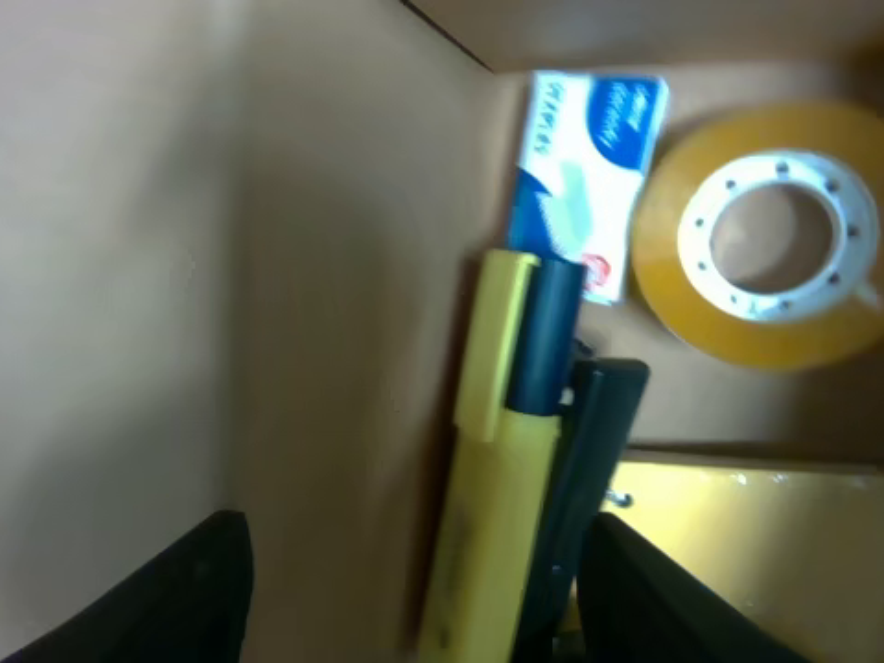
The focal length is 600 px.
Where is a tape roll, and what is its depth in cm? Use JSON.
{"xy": [824, 148], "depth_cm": 12.5}
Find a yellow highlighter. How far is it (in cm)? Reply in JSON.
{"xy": [512, 378], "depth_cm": 13.0}
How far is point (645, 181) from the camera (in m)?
0.14
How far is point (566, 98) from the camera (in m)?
0.14
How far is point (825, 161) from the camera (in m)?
0.12
